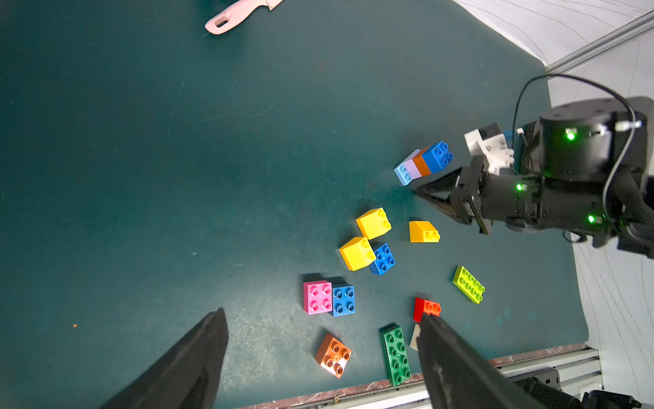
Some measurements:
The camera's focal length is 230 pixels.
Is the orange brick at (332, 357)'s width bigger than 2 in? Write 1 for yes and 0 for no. 0
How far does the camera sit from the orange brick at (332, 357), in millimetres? approx. 273 mm
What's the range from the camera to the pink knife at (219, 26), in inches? approx. 11.3 in
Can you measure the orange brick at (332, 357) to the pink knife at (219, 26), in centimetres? approx. 40.6 cm
